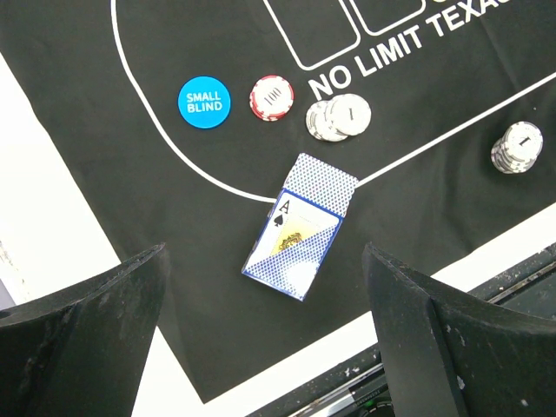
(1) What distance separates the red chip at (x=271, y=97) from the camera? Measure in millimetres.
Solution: 330 mm
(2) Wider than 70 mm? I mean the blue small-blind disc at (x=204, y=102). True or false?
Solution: false
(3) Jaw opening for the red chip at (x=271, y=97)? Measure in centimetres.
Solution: 4.5 cm
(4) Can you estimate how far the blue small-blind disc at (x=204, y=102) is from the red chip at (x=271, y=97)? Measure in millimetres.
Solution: 66 mm
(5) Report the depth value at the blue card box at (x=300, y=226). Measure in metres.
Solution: 0.324 m
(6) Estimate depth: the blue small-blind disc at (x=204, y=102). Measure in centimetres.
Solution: 33.2 cm
